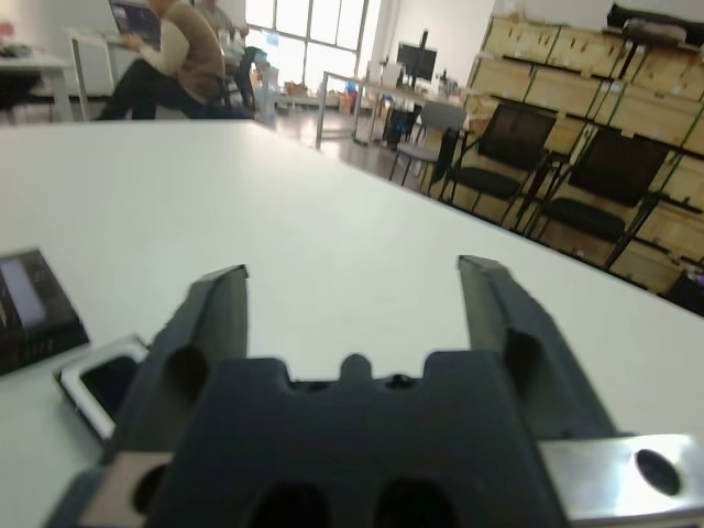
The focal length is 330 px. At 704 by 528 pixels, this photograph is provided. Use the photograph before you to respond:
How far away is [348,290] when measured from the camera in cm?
34.2

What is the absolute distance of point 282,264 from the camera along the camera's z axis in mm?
359

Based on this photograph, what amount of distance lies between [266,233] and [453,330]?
249mm

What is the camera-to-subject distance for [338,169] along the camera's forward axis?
668mm

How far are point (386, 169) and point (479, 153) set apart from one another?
0.865m

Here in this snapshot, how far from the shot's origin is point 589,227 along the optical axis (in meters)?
1.644

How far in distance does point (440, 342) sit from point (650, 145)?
6.531ft

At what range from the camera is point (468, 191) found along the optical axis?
209.3 cm

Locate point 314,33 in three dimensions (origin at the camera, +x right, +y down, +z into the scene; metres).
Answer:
(-0.587, -2.950, 3.852)

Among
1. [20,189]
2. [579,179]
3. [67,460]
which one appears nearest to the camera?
[67,460]

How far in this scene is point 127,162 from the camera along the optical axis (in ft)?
1.642

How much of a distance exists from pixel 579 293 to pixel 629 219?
1.745 metres

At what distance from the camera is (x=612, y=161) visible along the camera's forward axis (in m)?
1.691

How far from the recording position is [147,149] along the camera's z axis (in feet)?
1.847

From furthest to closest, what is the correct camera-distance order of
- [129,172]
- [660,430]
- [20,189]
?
1. [129,172]
2. [20,189]
3. [660,430]

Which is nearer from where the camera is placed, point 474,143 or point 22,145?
point 22,145

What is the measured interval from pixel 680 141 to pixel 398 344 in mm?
2127

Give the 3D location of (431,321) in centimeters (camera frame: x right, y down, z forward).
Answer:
(6.8, 4.0, 32.6)

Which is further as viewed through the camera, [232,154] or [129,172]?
[232,154]

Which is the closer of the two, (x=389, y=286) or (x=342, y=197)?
(x=389, y=286)

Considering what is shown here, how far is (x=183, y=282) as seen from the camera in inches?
11.97

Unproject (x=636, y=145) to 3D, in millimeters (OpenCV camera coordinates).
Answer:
(1373, -687, 1617)

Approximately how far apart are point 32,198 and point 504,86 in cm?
241.9
